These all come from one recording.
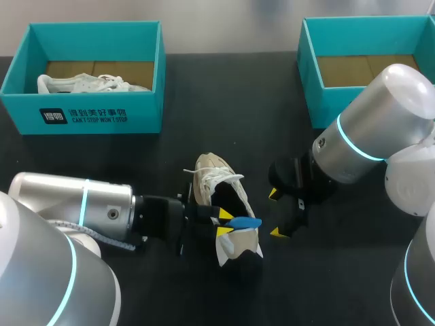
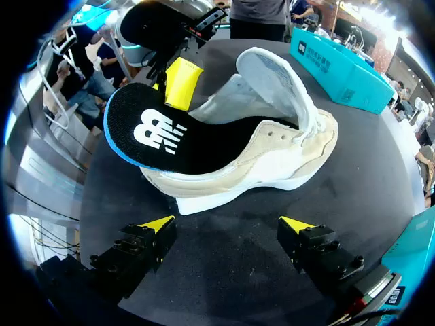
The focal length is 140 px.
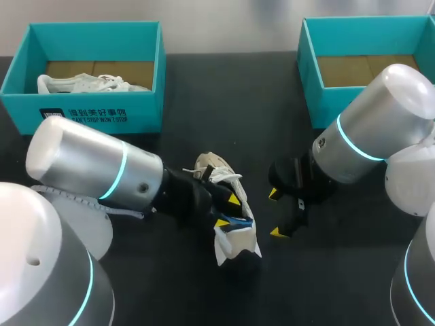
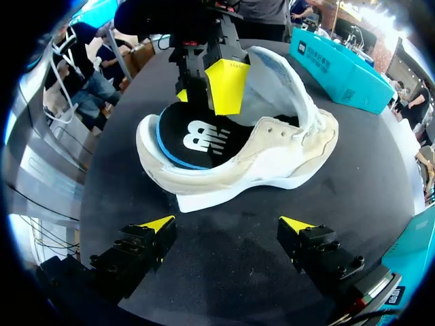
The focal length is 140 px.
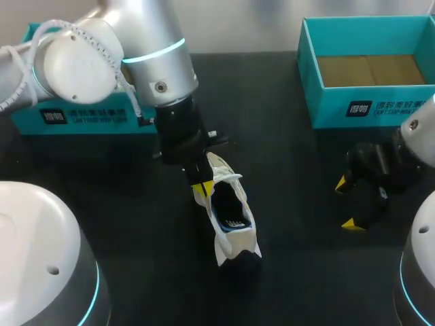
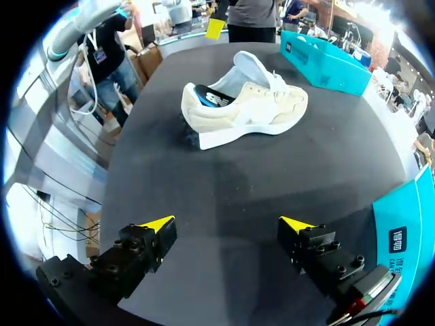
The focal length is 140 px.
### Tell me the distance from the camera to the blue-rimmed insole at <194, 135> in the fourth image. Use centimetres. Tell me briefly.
12.0 cm from the camera.

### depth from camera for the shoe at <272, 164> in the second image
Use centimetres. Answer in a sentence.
I'd say 13.0 cm.

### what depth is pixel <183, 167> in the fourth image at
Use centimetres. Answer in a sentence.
Its depth is about 11.3 cm.

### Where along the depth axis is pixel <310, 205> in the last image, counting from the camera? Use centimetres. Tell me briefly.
21.8 cm or so.

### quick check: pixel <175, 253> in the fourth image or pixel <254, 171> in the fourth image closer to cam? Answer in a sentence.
That's pixel <254, 171> in the fourth image.

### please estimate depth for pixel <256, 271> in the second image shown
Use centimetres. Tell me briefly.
Around 14.7 cm.

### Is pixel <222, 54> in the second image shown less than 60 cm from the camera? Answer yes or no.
Yes.

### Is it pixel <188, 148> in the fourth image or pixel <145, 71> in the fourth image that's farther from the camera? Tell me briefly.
Pixel <145, 71> in the fourth image.

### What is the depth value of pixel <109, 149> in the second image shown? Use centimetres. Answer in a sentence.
It's roughly 24.3 cm from the lens.

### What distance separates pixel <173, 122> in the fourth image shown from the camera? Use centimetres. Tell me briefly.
11.1 cm from the camera.

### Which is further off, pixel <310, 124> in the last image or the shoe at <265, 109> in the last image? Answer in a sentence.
I'd go with pixel <310, 124> in the last image.

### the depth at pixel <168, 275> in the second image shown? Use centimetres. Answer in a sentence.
The camera is 14.5 cm from pixel <168, 275> in the second image shown.

